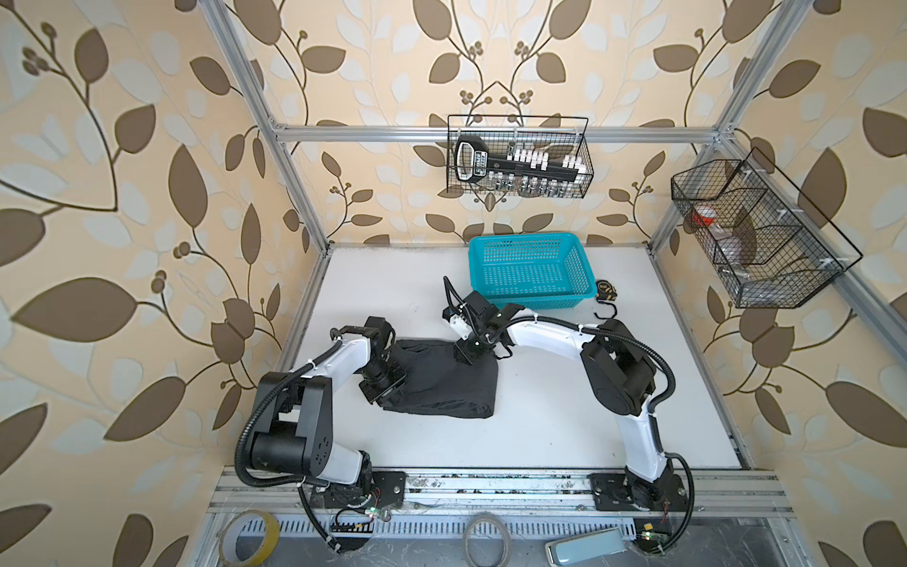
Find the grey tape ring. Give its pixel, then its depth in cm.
(483, 514), 73.7 cm
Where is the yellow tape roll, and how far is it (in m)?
(229, 536), 0.676 m
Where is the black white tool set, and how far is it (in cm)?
(473, 162), 86.6 cm
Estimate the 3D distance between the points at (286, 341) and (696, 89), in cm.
130.6
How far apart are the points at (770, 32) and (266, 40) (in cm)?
111.6
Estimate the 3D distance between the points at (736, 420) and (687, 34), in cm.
94.0
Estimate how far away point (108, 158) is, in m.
0.532
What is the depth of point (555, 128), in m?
0.928
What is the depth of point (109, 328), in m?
0.543
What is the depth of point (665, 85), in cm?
85.1
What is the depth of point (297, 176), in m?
1.045
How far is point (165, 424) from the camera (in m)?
0.632
